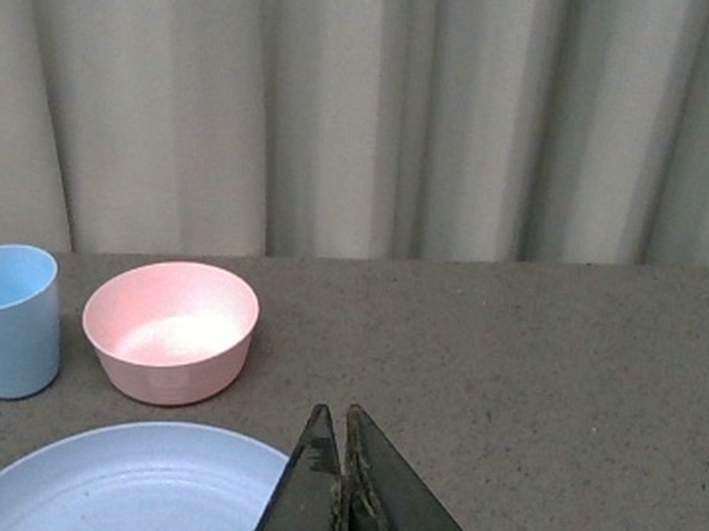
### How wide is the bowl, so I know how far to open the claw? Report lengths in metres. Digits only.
0.112

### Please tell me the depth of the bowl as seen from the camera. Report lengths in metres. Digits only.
0.585

